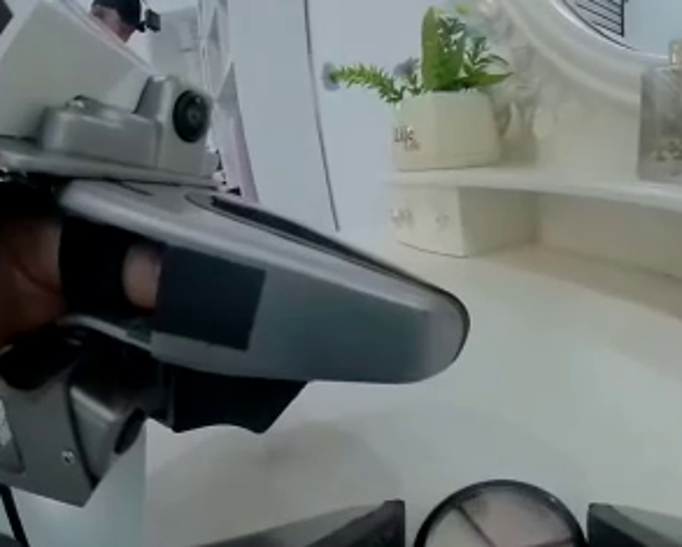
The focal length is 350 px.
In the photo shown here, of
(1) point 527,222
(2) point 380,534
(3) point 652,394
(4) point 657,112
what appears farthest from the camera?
(1) point 527,222

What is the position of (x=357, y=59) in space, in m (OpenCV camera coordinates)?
(0.007, -0.540, 0.887)

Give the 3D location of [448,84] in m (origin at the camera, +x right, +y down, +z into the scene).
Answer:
(0.095, -0.199, 0.346)

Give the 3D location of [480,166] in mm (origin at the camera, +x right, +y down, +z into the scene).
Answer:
(142, -121, 363)

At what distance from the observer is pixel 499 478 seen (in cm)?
11.1

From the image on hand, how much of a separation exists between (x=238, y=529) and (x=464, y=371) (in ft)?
0.45

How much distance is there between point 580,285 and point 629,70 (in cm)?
19.6

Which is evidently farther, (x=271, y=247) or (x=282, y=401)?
(x=282, y=401)

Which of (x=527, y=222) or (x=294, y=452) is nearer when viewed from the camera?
(x=294, y=452)

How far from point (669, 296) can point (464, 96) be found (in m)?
0.28

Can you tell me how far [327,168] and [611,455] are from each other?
1348 mm

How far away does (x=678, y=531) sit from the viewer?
3.6 cm

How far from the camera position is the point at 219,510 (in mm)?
146

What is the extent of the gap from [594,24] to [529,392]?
1.236 feet

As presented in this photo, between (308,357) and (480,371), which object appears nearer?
(308,357)

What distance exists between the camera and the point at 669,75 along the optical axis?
0.461 ft

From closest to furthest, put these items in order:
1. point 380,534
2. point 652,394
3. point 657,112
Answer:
point 380,534 → point 652,394 → point 657,112

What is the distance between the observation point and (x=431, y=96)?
0.35 metres

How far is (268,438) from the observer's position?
0.18 metres

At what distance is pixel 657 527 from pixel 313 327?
8.9 centimetres

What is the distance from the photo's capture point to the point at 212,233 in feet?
0.25

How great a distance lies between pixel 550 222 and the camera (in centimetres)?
34.4

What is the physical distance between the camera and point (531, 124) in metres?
0.35
